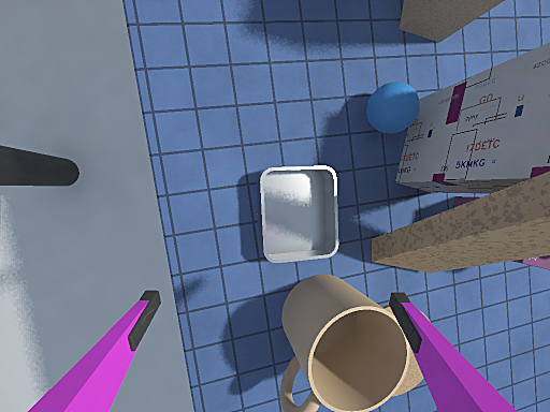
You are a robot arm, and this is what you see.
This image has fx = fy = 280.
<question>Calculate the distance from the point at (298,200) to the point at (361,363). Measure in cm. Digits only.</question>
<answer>14.8</answer>
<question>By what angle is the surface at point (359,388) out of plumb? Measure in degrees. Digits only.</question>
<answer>0</answer>
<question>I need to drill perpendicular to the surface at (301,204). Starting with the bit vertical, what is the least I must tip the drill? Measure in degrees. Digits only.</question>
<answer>0</answer>
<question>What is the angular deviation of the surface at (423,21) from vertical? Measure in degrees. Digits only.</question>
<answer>0</answer>
